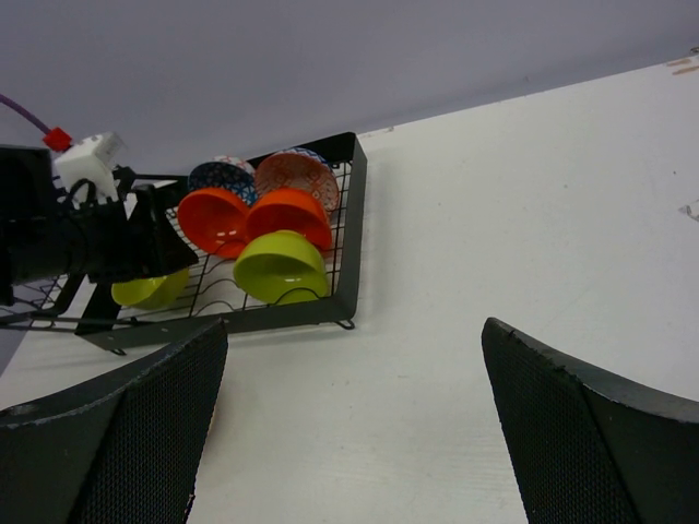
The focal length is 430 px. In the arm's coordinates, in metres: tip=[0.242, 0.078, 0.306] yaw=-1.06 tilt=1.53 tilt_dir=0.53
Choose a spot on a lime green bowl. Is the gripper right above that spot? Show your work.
Lime green bowl: at (280, 268)
Where the gripper would land: (483, 482)
Error right in the image ≈ -0.192 m
Error up in the image ≈ 0.238 m
Image right, in the arm's axes = (cos(yaw), sin(yaw)) = (cos(-1.06), sin(-1.06)) = (0.489, -0.872)
Image up, in the arm's axes = (-sin(yaw), cos(yaw)) = (0.872, 0.489)
Move = error right × image right + error up × image up = -0.192 × (0.489, -0.872) + 0.238 × (0.872, 0.489) = (0.114, 0.284) m
Target = tip + move = (0.242, 0.078) + (0.114, 0.284) = (0.356, 0.362) m
Length of the move = √(0.114² + 0.284²) = 0.306 m
Lined up (within 0.02 m)? 0.306 ≥ 0.02, so no
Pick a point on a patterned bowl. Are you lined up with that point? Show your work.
Patterned bowl: at (297, 168)
Where the gripper would land: (483, 482)
Error right in the image ≈ -0.163 m
Error up in the image ≈ 0.369 m
Image right, in the arm's axes = (cos(yaw), sin(yaw)) = (cos(-1.06), sin(-1.06)) = (0.489, -0.872)
Image up, in the arm's axes = (-sin(yaw), cos(yaw)) = (0.872, 0.489)
Move = error right × image right + error up × image up = -0.163 × (0.489, -0.872) + 0.369 × (0.872, 0.489) = (0.242, 0.323) m
Target = tip + move = (0.242, 0.078) + (0.242, 0.323) = (0.484, 0.401) m
Length of the move = √(0.242² + 0.323²) = 0.404 m
Lined up (within 0.02 m)? 0.404 ≥ 0.02, so no
